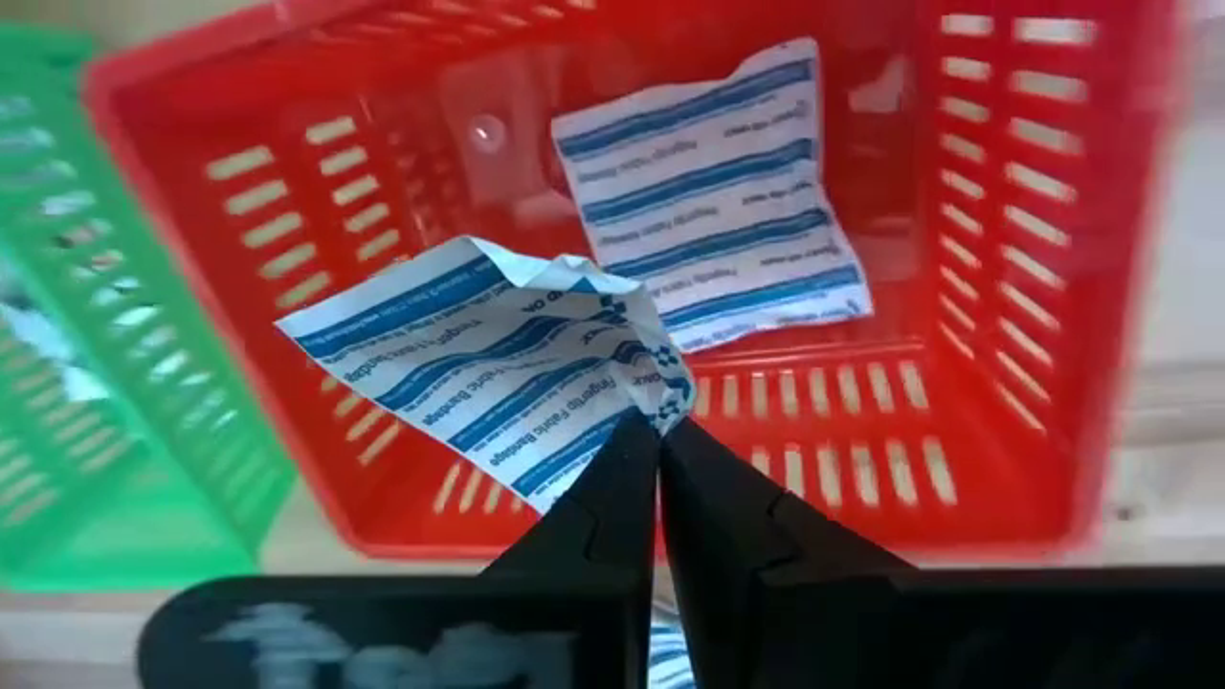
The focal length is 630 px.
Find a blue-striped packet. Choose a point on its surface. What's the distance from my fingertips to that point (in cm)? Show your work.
Where the fingertips would meet: at (669, 450), depth ≈ 10.9 cm
Blue-striped packet: at (691, 155), depth ≈ 13.5 cm
Forward = object depth − fingertip depth = 13.5 − 10.9 = 2.6 cm
Right of the fingertips ≈ 0.7 cm
Down from the fingertips ≈ -5.9 cm
Straight-line distance = √(forward² + right² + down²) = √(2.6² + 0.7² + (-5.9)²) = 6.5 cm
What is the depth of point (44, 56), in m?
0.140
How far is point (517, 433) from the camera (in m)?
0.111
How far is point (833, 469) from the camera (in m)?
0.135
